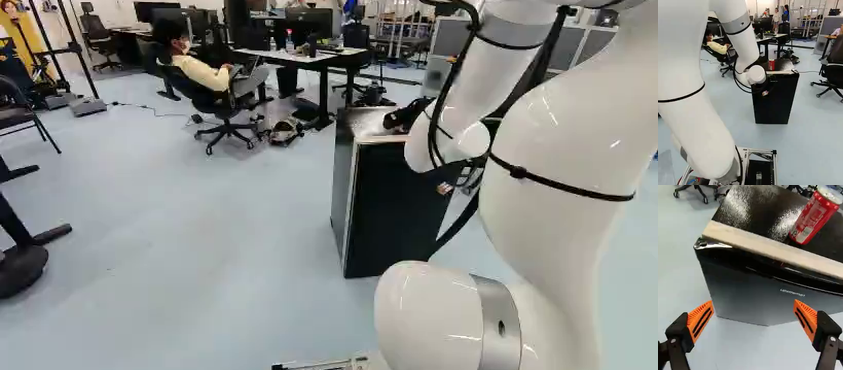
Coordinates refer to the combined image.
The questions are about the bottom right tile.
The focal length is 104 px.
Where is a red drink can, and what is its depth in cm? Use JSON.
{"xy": [815, 219], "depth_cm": 21.5}
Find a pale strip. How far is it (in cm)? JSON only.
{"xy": [784, 255], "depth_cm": 23.4}
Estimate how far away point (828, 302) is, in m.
0.295
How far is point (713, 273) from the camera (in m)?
0.233
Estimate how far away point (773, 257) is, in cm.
22.2
